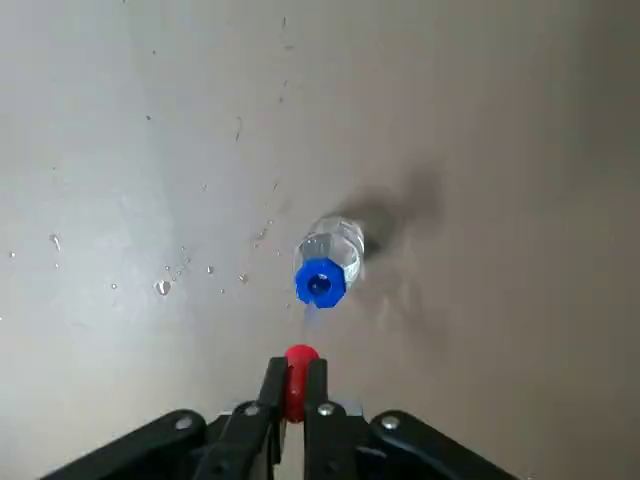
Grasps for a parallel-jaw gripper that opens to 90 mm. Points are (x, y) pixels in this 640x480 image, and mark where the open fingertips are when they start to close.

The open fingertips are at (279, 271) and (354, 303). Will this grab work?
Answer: Yes

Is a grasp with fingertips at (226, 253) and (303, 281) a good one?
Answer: No

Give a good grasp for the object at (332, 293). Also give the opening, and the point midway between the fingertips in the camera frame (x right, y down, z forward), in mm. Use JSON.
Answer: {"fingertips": [[285, 253], [369, 275]], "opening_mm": 65, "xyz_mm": [5, 17, 290]}

